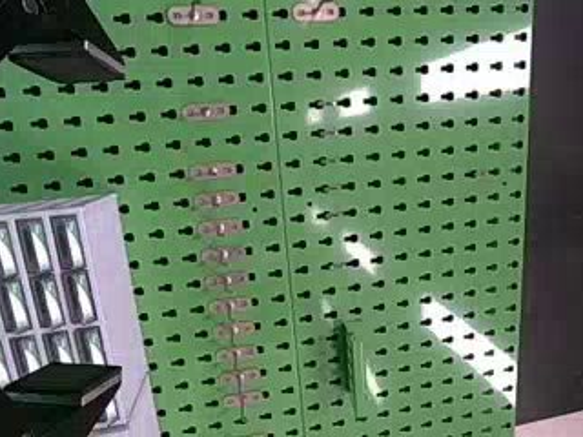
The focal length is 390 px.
The image puts pixel (490, 170) at a depth of 30.1 in.
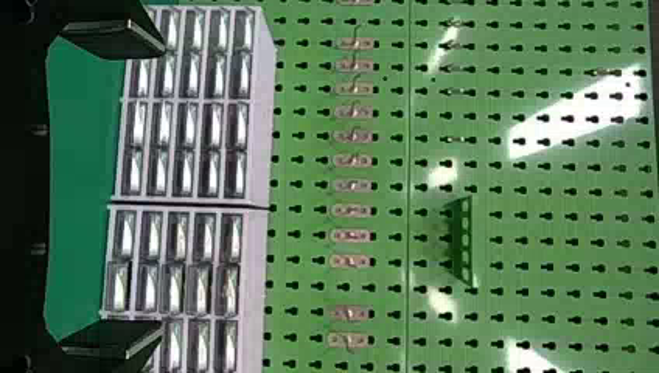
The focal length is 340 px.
The image puts pixel (367, 115) at a depth of 26.9 in.
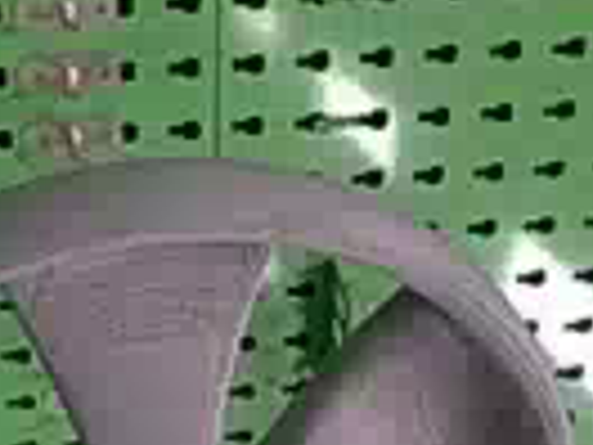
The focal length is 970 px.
The image puts pixel (442, 110) at a depth of 32.5 in.
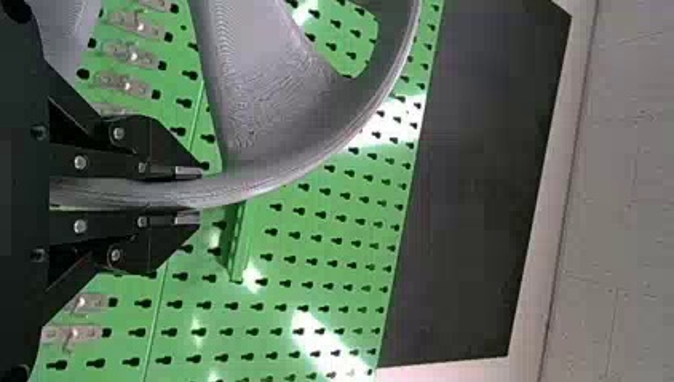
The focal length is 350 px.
The image puts pixel (502, 232) at a depth of 43.3 in.
